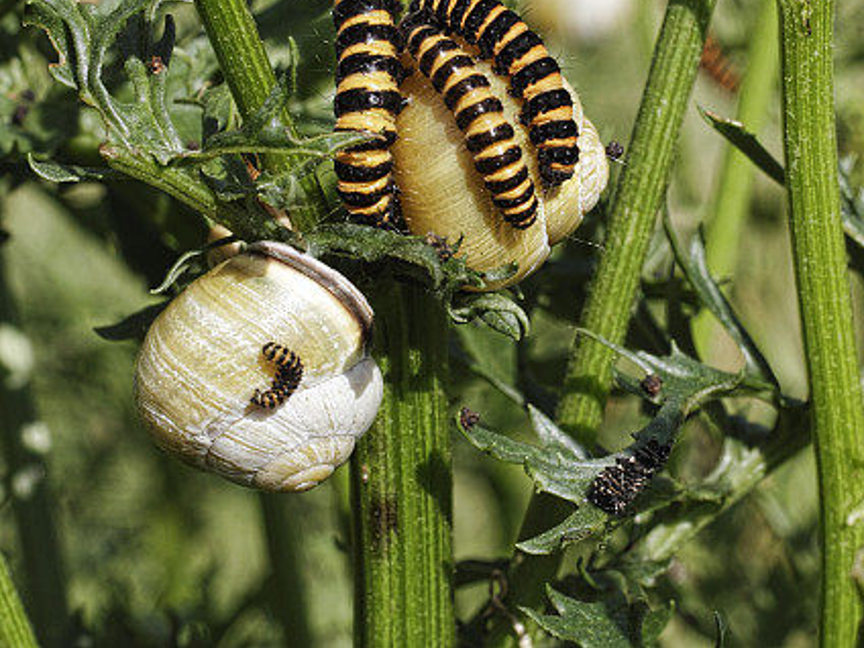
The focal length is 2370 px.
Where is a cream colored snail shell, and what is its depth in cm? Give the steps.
Position in the image: (233, 369)
Endpoints: (159, 445), (361, 294)
Apparent span = √((361 - 159)² + (445 - 294)²) = 252 px
Real span ≈ 1.9 cm
Distance = focal length × real span / apparent span = 2370 × 1.9 / 252 = 17.9 cm
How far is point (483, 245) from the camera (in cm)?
18.1
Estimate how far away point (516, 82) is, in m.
0.184
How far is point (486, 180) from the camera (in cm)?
18.0
